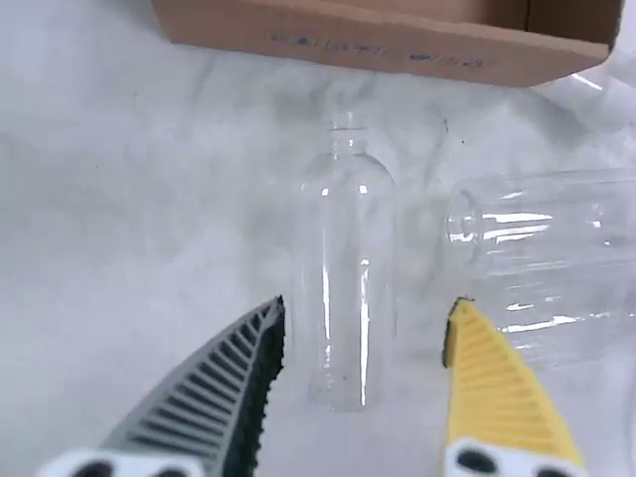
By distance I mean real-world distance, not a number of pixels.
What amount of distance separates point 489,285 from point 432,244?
0.04m

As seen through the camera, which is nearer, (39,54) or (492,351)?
(492,351)

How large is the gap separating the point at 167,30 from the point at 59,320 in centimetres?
12.5

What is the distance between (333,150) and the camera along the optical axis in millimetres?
204

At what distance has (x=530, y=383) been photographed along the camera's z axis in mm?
94

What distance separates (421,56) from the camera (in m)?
0.18

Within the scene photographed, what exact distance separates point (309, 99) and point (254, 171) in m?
0.04

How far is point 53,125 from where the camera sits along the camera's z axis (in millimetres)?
183

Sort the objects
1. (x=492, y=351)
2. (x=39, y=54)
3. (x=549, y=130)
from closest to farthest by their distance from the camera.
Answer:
(x=492, y=351), (x=39, y=54), (x=549, y=130)

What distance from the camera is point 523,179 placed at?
8.65 inches

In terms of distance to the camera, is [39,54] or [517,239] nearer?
[39,54]

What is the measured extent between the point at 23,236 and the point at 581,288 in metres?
0.26

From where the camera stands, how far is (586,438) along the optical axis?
23.6 centimetres

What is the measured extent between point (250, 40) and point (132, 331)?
0.13 metres

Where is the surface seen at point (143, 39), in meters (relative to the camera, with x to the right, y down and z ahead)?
(-0.073, -0.083, 0.187)

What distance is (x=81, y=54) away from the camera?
7.22 inches

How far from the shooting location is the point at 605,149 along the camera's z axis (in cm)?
22.5

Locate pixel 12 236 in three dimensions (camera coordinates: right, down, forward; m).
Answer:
(-0.124, -0.002, 0.182)

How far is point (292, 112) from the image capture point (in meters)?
0.20

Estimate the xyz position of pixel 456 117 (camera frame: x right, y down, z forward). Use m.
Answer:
(0.065, -0.058, 0.213)

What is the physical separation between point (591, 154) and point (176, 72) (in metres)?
0.20

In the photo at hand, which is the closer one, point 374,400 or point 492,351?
point 492,351

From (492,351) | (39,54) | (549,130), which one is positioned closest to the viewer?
(492,351)
